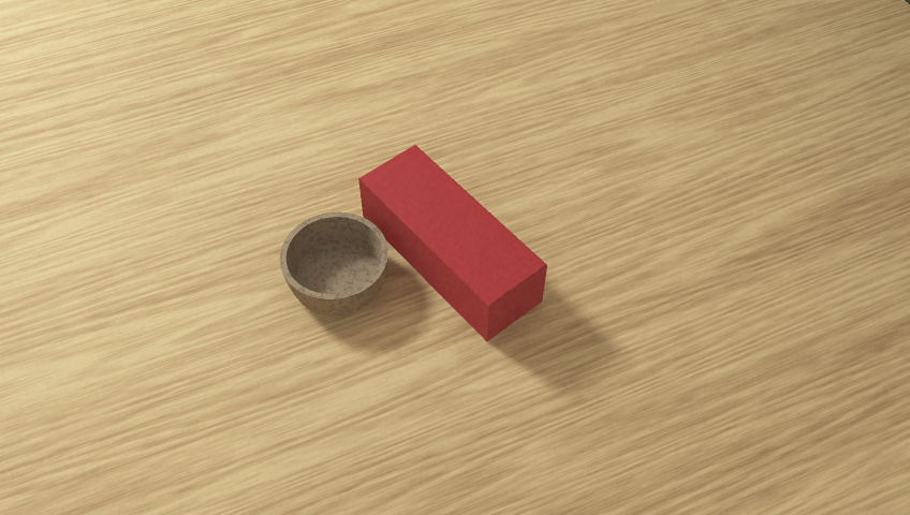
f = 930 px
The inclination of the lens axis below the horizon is 54 degrees.
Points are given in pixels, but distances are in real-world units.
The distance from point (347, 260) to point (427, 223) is 3 in.
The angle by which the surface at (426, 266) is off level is 90 degrees.
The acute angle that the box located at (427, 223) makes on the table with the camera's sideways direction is 50 degrees.
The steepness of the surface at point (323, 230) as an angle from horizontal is 82 degrees.
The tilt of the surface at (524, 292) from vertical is 0 degrees.
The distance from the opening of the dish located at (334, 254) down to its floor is 1 in.
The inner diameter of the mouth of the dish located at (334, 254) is 3 in.
